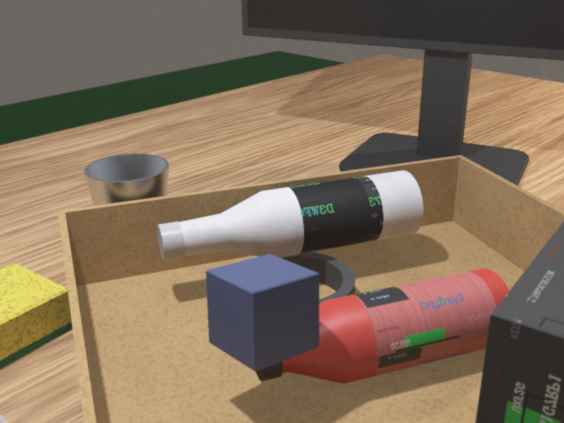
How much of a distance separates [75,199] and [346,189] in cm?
36.1

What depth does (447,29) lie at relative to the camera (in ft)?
2.617

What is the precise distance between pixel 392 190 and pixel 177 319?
0.217 metres

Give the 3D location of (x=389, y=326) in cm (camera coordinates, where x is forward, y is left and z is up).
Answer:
(44.5, -7.2, -7.7)

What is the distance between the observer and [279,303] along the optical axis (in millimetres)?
396

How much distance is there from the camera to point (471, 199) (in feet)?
2.204

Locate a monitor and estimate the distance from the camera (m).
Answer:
(452,52), 0.815 m

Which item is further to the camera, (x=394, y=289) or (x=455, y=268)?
(x=455, y=268)

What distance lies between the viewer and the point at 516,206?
1.987 feet

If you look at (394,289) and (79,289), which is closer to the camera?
(394,289)

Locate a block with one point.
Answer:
(263, 310)

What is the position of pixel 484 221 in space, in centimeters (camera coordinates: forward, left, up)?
(65.6, -20.1, -1.0)

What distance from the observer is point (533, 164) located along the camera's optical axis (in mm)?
874

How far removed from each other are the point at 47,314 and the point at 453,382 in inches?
12.09

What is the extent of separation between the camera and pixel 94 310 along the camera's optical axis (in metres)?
0.556

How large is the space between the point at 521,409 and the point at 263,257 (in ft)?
0.727

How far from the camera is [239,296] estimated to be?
1.293 ft

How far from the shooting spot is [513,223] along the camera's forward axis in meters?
0.614

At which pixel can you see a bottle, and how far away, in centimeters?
(303,218), 55.7 centimeters
